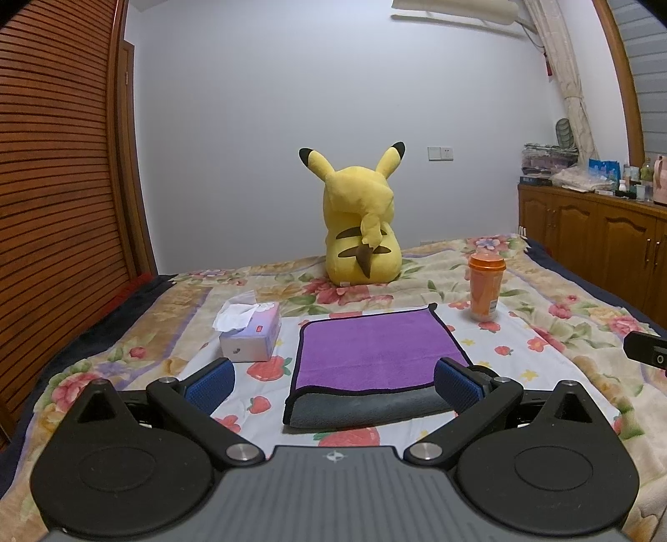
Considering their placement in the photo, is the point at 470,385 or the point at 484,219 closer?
the point at 470,385

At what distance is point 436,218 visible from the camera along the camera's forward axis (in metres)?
1.92

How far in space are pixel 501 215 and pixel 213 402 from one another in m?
2.23

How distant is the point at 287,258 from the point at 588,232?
1.80m

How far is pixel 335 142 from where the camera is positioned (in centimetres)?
173.3

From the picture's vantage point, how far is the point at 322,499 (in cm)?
4.7

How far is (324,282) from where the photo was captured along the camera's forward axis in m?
1.00

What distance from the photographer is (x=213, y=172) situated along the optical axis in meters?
1.74

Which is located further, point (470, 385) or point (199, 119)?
point (199, 119)

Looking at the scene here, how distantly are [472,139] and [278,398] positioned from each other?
1.98 m

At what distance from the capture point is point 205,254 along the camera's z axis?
192.3 cm

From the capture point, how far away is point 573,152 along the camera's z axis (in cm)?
142.1

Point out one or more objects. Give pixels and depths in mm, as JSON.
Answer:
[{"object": "orange cup", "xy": [485, 287], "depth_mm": 589}, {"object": "purple towel", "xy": [375, 355], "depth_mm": 540}, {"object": "yellow Pikachu plush", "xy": [361, 220], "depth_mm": 892}, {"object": "tissue box", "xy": [250, 333], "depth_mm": 540}]

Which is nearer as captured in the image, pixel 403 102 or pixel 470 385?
pixel 470 385

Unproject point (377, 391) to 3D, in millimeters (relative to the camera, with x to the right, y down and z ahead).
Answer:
(55, 143, 417)

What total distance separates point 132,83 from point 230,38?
0.75m

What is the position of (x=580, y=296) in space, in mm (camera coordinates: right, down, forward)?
(689, 19, 681)

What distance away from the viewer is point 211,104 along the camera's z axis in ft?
5.21
